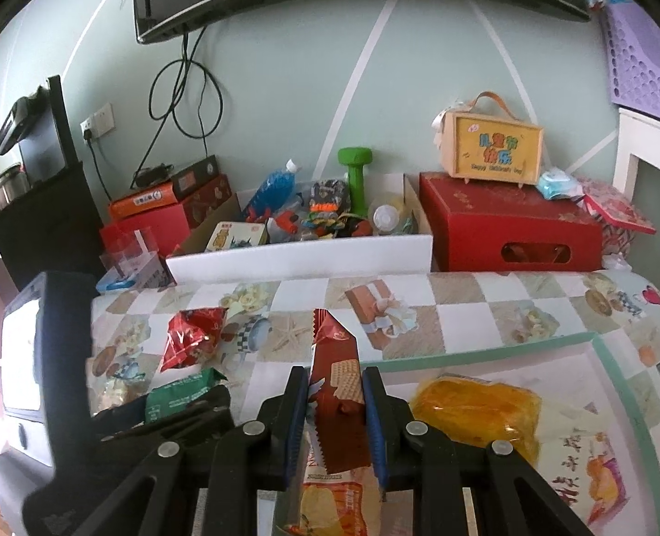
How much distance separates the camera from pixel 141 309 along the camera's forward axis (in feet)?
1.168

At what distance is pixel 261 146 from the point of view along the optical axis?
0.616 metres

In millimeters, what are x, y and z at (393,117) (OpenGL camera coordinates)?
(135, 330, -546)

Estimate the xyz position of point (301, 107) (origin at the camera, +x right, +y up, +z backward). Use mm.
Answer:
(-62, 359, -558)

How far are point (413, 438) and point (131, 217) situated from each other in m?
0.685

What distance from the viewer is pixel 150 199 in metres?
0.506

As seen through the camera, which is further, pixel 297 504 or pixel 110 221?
pixel 110 221

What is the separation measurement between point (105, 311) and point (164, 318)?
5.68 inches

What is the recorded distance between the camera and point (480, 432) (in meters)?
0.130

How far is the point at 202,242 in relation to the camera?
0.523 meters

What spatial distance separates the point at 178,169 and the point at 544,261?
73.5 centimetres

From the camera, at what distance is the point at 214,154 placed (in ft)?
2.070

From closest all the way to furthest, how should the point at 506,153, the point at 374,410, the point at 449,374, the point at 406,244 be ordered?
the point at 374,410 < the point at 449,374 < the point at 406,244 < the point at 506,153

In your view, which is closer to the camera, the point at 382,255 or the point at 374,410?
the point at 374,410

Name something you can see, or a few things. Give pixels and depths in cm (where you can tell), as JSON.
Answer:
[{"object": "orange pack", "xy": [479, 411], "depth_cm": 14.0}, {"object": "green-rimmed box", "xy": [502, 346]}, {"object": "tall red-brown biscuit pack", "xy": [338, 390], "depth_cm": 10.2}, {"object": "yellow gift box", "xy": [493, 150], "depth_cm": 45.7}, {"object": "green dumbbell", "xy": [357, 178], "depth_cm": 58.3}, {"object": "blue bottle", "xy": [276, 189], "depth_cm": 58.7}]

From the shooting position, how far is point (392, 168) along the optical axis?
0.610m

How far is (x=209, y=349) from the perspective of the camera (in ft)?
0.832

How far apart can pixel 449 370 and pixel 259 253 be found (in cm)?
28.5
